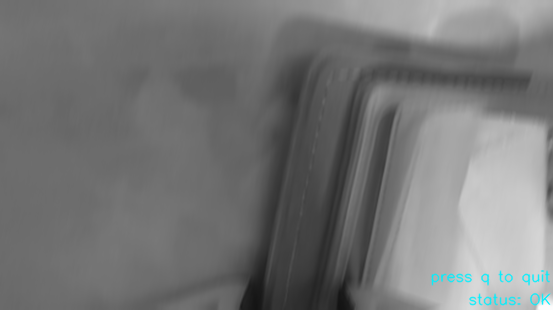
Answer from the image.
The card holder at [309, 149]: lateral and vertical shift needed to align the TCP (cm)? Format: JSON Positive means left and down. {"left_cm": -0.2, "down_cm": -3.3}
